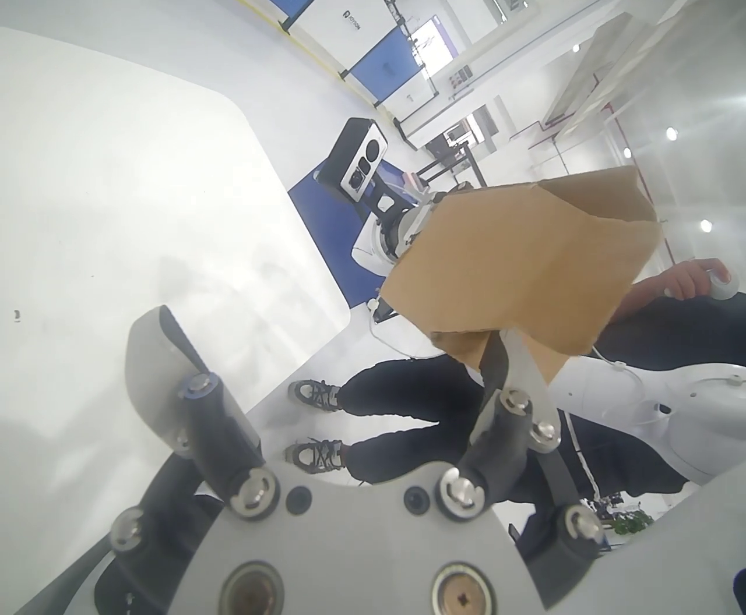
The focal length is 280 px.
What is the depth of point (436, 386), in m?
0.86
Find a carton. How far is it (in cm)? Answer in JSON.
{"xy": [518, 262], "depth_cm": 11.4}
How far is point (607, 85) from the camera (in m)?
4.66
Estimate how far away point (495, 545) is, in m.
0.05
